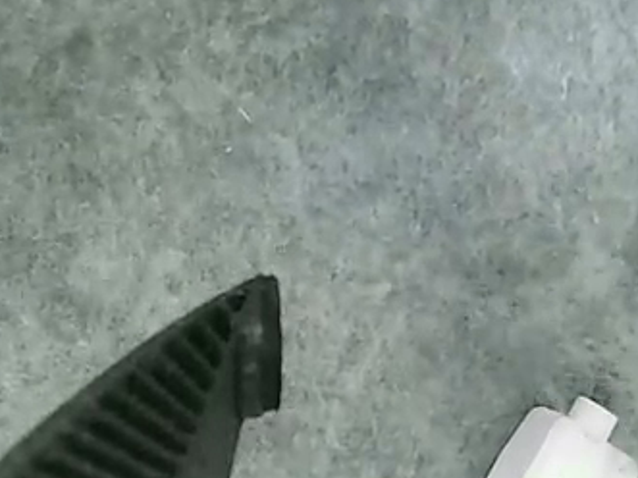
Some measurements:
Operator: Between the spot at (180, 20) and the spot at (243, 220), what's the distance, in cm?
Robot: ~5.3cm
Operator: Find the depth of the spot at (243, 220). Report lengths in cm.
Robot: ~22.1cm
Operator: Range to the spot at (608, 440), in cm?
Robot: ~23.9cm
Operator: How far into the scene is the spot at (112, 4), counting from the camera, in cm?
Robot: ~21.3cm
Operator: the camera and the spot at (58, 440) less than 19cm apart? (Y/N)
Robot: Y
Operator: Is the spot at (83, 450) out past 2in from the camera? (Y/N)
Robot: Y
